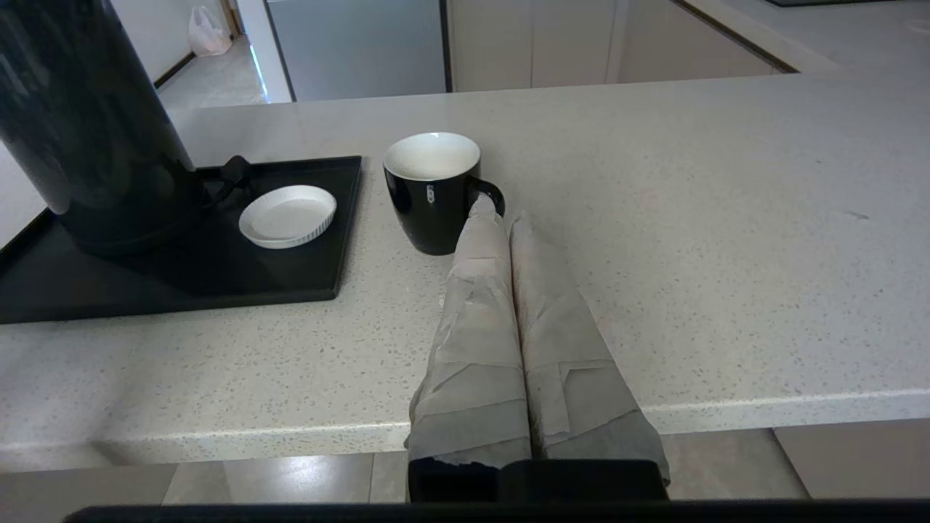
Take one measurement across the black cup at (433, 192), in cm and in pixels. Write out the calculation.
True size ≈ 7.9 cm
Opposite edges: (396, 211), (479, 169)
Size in the image = sqrt((479 - 396)^2 + (211 - 169)^2) = 93 px
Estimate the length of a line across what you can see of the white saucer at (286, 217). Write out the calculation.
True size ≈ 9.2 cm
Opposite edges: (241, 232), (336, 201)
Size in the image = sqrt((336 - 241)^2 + (232 - 201)^2) = 100 px
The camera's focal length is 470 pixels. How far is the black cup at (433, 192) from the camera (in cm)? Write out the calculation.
Depth = focal length * true size / size in the image = 470 * 7.9 / 93 = 39.9 cm
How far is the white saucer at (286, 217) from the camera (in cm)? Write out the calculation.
Depth = focal length * true size / size in the image = 470 * 9.2 / 100 = 43.2 cm
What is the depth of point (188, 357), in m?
0.349
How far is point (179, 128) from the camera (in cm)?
62.6
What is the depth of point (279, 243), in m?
0.426
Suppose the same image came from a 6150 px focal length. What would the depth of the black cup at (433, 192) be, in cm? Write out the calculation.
Depth = focal length * true size / size in the image = 6150 * 7.9 / 93 = 522.4 cm
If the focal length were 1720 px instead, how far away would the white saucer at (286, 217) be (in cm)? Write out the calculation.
Depth = focal length * true size / size in the image = 1720 * 9.2 / 100 = 158.2 cm
